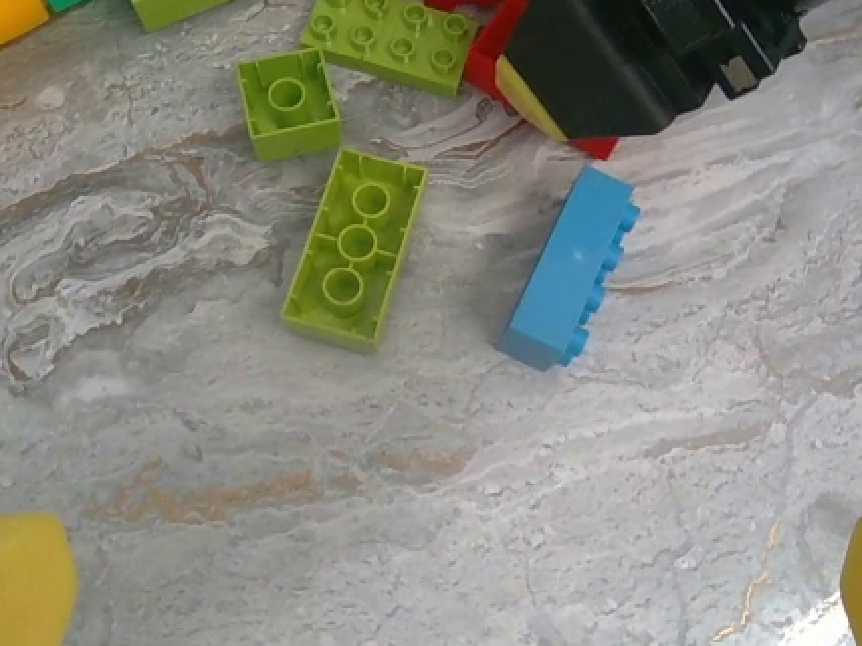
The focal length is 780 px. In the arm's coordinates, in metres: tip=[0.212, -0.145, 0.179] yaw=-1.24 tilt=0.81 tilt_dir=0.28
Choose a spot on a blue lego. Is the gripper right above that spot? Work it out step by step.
Blue lego: at (573, 268)
Going straight down, the gripper lands at: (430, 562)
Offset right in the image ≈ 0.045 m
Offset up in the image ≈ 0.088 m
Image right, in the arm's axes = (cos(yaw), sin(yaw)) = (cos(-1.24), sin(-1.24)) = (0.325, -0.946)
Image up, in the arm's axes = (-sin(yaw), cos(yaw)) = (0.946, 0.325)
Move = offset right × image right + offset up × image up = 0.045 × (0.325, -0.946) + 0.088 × (0.946, 0.325) = (0.098, -0.014) m
Goal = tip + move = (0.212, -0.145) + (0.098, -0.014) = (0.310, -0.159) m
Distance to move = √(0.098² + (-0.014)²) = 0.099 m
Lined up (within 0.02 m)? 0.099 ≥ 0.02, so no
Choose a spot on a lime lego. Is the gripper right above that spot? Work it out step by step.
Lime lego: at (359, 246)
Going straight down, the gripper lands at: (430, 562)
Offset right in the image ≈ -0.025 m
Offset up in the image ≈ 0.102 m
Image right, in the arm's axes = (cos(yaw), sin(yaw)) = (cos(-1.24), sin(-1.24)) = (0.325, -0.946)
Image up, in the arm's axes = (-sin(yaw), cos(yaw)) = (0.946, 0.325)
Move = offset right × image right + offset up × image up = -0.025 × (0.325, -0.946) + 0.102 × (0.946, 0.325) = (0.088, 0.057) m
Goal = tip + move = (0.212, -0.145) + (0.088, 0.057) = (0.300, -0.088) m
Distance to move = √(0.088² + 0.057²) = 0.105 m
Lined up (within 0.02 m)? 0.105 ≥ 0.02, so no
